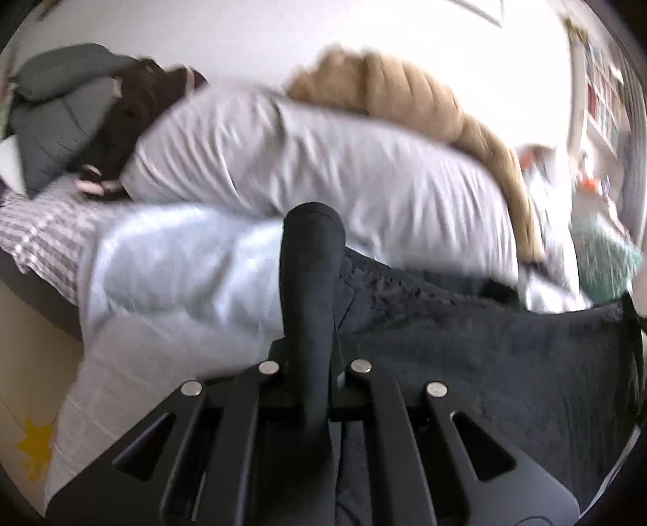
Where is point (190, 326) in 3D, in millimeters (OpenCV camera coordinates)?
(-142, 73, 252)

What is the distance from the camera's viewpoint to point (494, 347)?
0.205m

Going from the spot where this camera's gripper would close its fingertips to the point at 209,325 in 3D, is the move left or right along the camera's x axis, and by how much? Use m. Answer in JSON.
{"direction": "left", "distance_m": 0.119}

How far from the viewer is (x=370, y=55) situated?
33.3 cm

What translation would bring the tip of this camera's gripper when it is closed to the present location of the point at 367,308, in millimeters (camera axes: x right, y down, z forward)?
(48, 8, 91)

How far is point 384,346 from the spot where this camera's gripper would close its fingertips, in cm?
10.2

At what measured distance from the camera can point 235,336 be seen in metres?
0.257

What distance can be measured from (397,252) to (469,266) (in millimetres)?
125

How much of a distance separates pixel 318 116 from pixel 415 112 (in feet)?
0.540

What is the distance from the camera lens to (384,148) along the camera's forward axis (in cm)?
34.3

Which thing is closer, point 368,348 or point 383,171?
point 368,348

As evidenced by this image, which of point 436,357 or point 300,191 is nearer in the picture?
point 436,357

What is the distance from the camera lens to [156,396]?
0.171 meters

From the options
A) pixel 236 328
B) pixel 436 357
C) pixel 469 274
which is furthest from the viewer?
pixel 469 274

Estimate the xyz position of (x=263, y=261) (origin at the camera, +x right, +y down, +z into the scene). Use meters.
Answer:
(-0.069, -0.001, 0.333)

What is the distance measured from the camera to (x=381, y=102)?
338mm

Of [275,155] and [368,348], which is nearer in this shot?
[368,348]

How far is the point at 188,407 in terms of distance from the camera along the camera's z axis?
0.057m

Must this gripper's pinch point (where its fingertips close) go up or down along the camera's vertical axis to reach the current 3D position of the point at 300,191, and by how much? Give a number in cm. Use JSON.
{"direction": "up", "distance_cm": 13.5}

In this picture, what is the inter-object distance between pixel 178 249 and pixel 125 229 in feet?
0.368

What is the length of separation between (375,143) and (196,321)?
0.352 m

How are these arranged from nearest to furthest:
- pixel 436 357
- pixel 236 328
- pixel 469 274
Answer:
pixel 436 357
pixel 236 328
pixel 469 274

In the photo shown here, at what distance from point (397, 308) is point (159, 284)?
0.288 meters

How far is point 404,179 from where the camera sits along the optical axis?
33.1 cm

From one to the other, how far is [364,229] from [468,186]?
200mm

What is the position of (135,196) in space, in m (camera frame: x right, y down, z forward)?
(-0.347, -0.127, 0.376)

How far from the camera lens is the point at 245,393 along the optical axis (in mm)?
66
